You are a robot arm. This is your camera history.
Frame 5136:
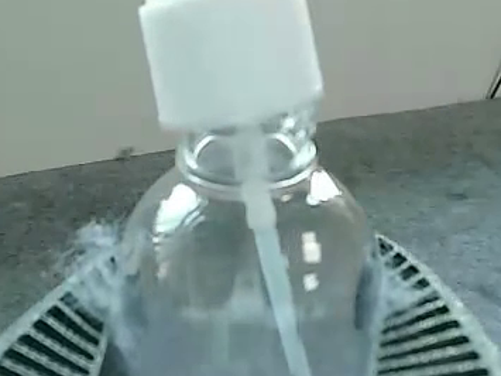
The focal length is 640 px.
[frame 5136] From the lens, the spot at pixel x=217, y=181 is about 0.102 m away.
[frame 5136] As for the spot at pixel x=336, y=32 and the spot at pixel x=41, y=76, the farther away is the spot at pixel x=336, y=32.
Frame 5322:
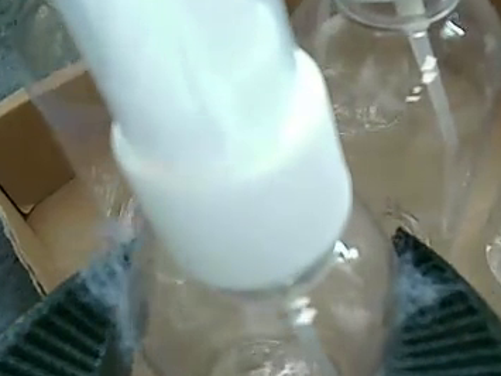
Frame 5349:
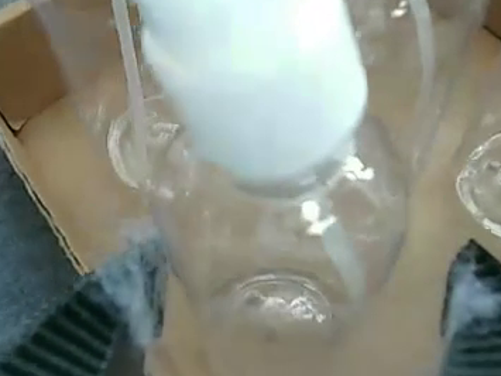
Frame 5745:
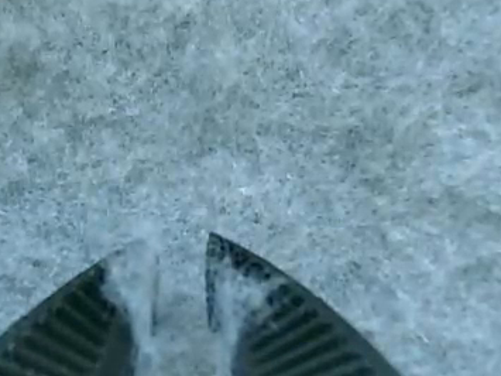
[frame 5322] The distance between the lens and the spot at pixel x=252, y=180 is 0.079 m.
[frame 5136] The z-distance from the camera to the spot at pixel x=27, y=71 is 0.415 m.
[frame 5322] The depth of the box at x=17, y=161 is 0.194 m.
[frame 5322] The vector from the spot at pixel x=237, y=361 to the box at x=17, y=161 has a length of 0.122 m.
